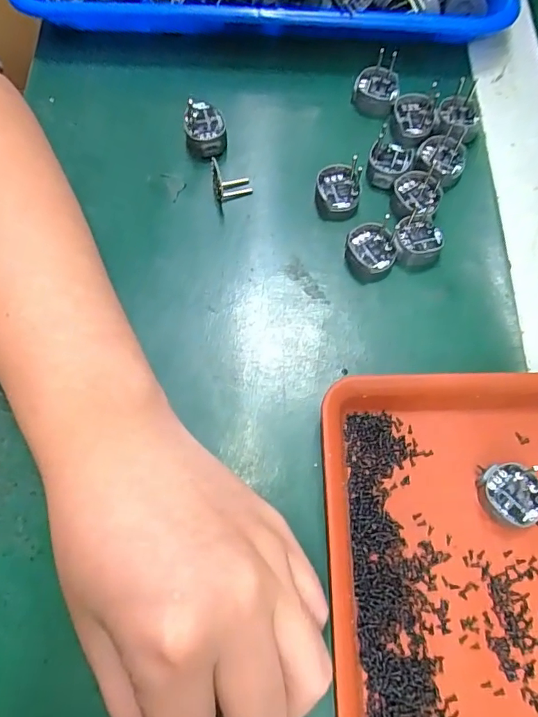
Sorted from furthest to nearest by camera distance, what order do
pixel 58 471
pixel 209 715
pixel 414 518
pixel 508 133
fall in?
pixel 508 133 > pixel 414 518 > pixel 58 471 > pixel 209 715

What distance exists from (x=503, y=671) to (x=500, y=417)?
0.110m

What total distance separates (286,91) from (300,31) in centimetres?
3.9

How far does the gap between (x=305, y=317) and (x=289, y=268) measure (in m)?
0.032

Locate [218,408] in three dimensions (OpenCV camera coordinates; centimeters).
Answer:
(-2.5, 2.5, 25.4)

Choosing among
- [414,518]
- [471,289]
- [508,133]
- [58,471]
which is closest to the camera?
[58,471]

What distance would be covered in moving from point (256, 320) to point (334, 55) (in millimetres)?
198

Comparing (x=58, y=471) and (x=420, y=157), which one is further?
(x=420, y=157)

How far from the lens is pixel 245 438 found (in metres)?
0.249

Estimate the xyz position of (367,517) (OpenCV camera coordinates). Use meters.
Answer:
(0.046, 0.073, 0.232)

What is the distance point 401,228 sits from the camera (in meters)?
0.283

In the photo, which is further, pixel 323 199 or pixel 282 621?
pixel 323 199

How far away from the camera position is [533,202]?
0.303 metres

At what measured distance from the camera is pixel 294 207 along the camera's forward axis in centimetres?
30.0

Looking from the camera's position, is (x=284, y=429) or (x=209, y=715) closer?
(x=209, y=715)

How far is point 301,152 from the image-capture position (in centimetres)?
31.5

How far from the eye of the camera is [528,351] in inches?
10.55

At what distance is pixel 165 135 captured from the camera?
33.6cm

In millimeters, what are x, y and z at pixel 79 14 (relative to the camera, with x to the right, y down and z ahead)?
(-125, -226, 331)

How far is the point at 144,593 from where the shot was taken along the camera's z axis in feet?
0.517

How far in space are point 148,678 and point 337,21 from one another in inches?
14.37

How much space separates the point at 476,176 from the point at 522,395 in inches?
5.53

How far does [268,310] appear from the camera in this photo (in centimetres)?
27.4
